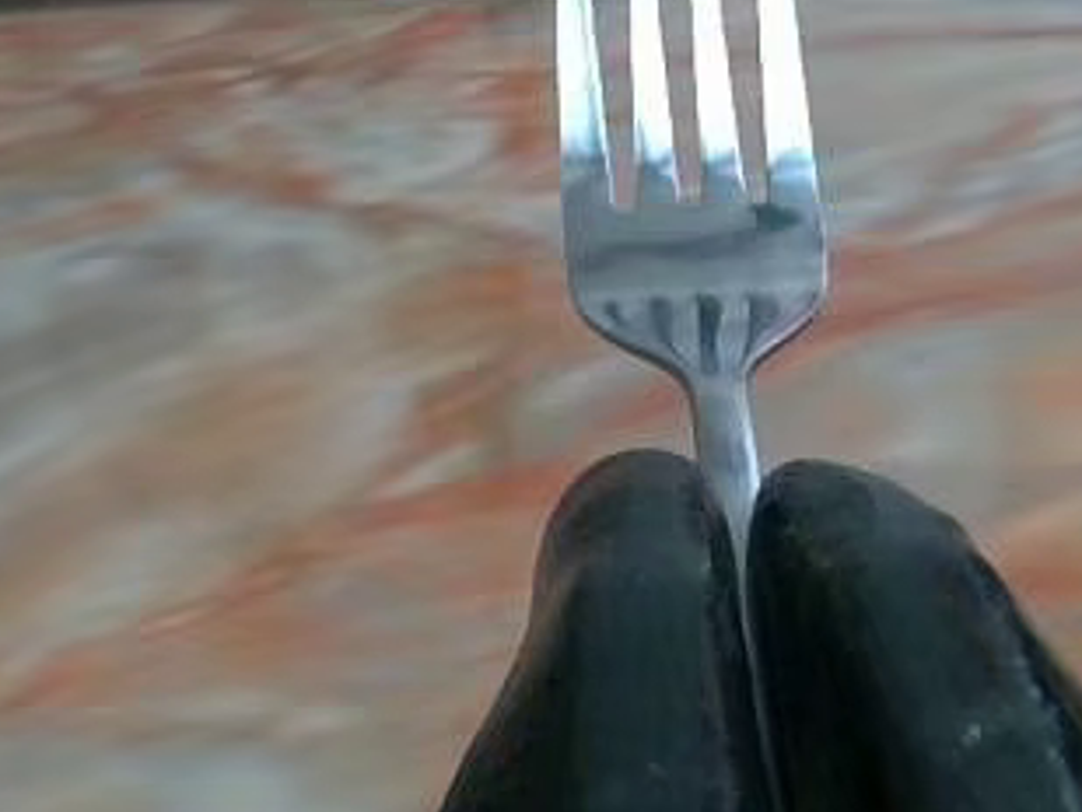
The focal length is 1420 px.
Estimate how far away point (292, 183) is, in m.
0.56
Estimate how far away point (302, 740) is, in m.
0.28
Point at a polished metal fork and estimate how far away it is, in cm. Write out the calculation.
Location: (695, 278)
Edges: (566, 219), (821, 198)
Span in pixels = √((821 - 566)² + (219 - 198)²) = 256 px
Actual span ≈ 2.3 cm
Depth = focal length × actual span / span in pixels = 1420 × 2.3 / 256 = 12.8 cm
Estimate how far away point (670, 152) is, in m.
0.13
